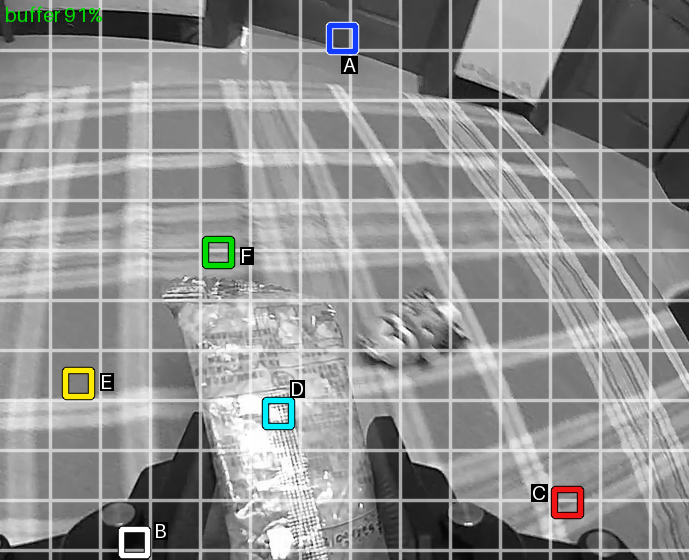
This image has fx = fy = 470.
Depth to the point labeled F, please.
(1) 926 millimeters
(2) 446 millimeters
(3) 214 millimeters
(3) 214 millimeters
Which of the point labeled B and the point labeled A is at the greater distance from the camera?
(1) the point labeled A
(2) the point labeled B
(1) the point labeled A
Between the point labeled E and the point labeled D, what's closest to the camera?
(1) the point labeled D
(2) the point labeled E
(1) the point labeled D
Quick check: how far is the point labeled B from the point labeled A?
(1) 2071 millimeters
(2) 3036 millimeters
(1) 2071 millimeters
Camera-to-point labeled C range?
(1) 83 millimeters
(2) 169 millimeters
(2) 169 millimeters
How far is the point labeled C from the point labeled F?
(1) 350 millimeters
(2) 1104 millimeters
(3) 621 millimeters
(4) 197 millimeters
(4) 197 millimeters
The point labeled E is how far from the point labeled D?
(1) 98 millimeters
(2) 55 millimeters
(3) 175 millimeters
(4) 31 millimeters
(1) 98 millimeters
